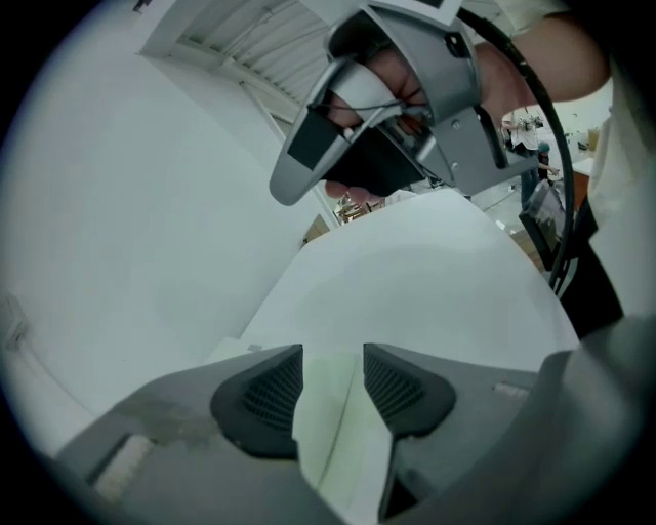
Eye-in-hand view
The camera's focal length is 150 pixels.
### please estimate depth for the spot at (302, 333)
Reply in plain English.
It's roughly 28 centimetres from the lens.

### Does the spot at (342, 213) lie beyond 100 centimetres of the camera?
yes

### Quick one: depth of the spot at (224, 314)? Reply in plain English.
That's 42 centimetres.

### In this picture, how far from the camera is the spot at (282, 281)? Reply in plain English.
About 51 centimetres.

